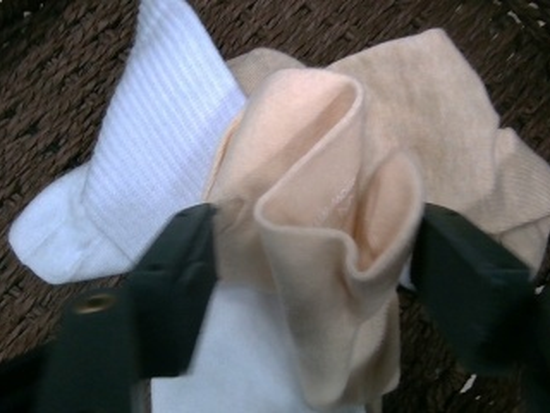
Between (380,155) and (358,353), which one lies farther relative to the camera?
(380,155)

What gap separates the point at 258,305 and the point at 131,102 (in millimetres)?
85

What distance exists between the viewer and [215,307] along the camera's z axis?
0.139 m

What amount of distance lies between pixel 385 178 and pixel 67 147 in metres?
0.131

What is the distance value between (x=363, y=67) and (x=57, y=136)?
128mm

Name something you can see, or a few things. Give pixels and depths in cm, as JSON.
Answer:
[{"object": "white sock", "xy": [146, 162], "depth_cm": 12.8}, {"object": "bunched peach sock", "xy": [327, 214], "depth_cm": 10.3}]

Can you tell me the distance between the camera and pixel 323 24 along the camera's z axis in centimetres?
17.4

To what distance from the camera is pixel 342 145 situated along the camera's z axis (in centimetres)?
10.3

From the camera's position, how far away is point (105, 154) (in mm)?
128

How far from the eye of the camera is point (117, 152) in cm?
12.7

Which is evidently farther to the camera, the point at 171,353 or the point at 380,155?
the point at 380,155

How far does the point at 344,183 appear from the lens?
0.334 ft

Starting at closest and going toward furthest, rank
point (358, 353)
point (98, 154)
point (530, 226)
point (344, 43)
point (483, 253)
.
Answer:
point (483, 253)
point (358, 353)
point (98, 154)
point (530, 226)
point (344, 43)

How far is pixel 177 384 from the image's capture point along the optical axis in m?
0.134

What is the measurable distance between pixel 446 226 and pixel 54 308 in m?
0.144

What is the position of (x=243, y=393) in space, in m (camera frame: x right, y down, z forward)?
(-0.012, 0.068, 0.135)

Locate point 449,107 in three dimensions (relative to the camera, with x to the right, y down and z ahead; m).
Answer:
(0.068, -0.038, 0.144)

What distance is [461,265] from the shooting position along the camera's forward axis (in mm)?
72
